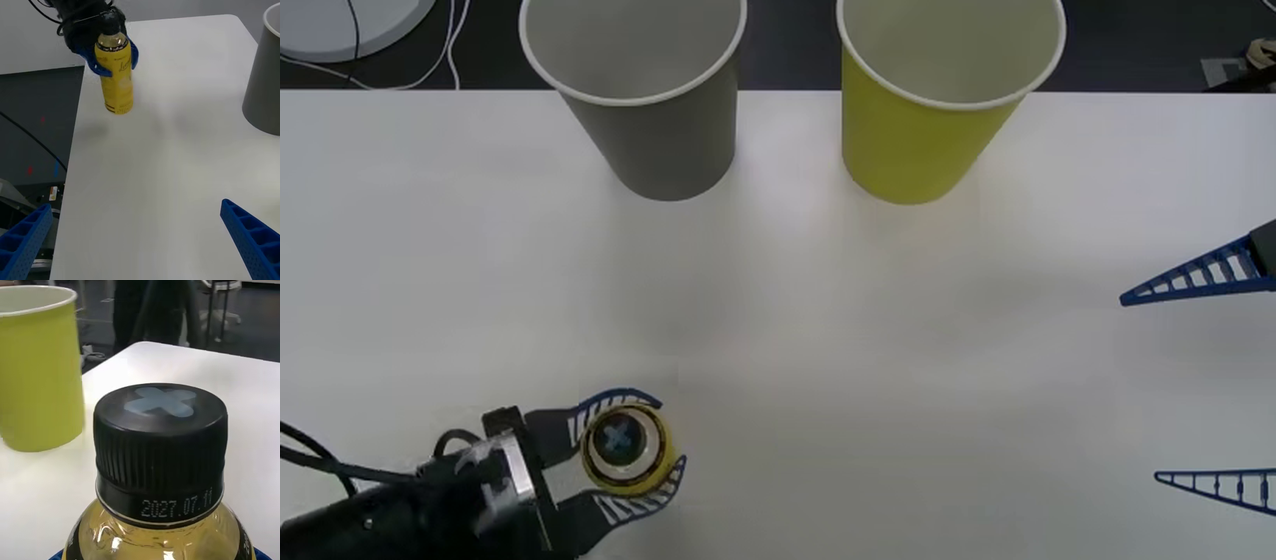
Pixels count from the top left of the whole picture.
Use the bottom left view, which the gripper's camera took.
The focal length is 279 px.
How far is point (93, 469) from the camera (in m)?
0.45
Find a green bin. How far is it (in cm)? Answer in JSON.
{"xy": [34, 365], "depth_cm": 38.9}
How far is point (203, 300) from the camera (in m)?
3.69
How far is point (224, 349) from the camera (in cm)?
304.0
